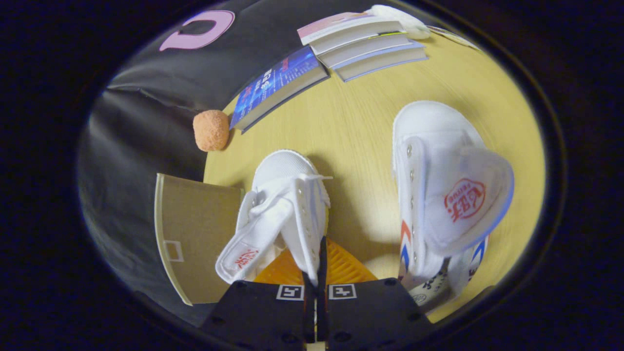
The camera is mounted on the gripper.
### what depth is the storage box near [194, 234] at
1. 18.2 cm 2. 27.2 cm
1

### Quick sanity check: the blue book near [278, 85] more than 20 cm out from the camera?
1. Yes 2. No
1

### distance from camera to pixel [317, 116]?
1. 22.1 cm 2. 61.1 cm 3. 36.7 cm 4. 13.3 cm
1

